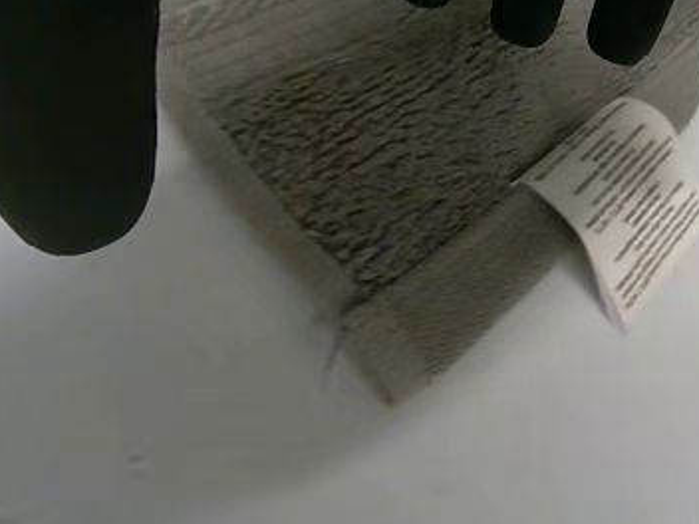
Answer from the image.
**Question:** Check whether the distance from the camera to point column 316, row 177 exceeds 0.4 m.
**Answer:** no

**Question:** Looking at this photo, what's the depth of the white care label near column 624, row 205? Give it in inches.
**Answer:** 6.7 in.

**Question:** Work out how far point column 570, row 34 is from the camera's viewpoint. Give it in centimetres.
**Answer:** Its depth is about 18.7 cm.

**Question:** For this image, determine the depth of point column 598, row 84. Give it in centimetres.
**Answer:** It's roughly 18.4 cm from the lens.

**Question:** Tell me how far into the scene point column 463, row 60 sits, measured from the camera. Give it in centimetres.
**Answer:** I'd say 16.9 cm.

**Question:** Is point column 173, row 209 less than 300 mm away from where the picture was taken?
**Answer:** yes

